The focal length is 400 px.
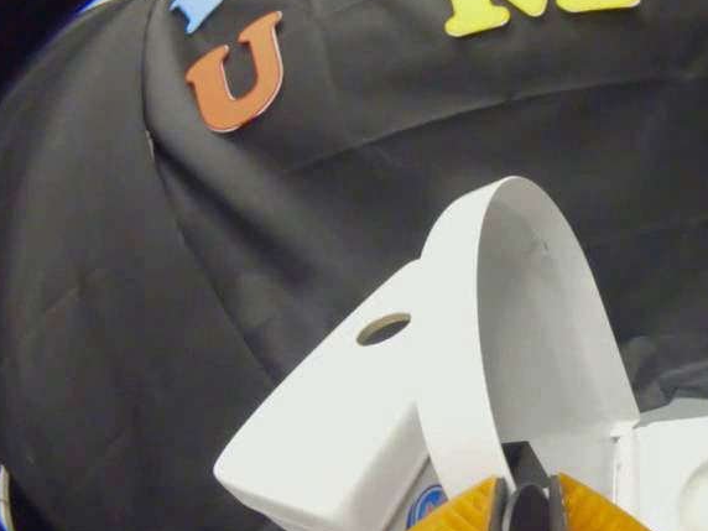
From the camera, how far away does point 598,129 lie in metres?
0.660

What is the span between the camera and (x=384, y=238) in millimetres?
926

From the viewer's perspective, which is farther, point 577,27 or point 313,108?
point 313,108

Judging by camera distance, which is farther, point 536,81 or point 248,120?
point 248,120

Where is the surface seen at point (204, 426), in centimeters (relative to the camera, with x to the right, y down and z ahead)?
(-44.7, 43.5, 93.2)

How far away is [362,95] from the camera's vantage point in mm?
795

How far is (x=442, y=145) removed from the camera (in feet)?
2.600

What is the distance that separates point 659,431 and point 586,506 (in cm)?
43.9

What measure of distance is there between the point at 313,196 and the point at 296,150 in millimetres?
135

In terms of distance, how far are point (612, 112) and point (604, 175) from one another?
163 mm

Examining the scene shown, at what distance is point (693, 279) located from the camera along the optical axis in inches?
27.52

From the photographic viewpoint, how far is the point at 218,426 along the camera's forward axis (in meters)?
0.960

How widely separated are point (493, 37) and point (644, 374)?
3.484 feet

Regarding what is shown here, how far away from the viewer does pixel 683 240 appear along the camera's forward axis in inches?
26.94

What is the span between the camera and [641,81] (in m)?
0.568

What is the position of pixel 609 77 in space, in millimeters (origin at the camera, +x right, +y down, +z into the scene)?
(436, -461, 594)
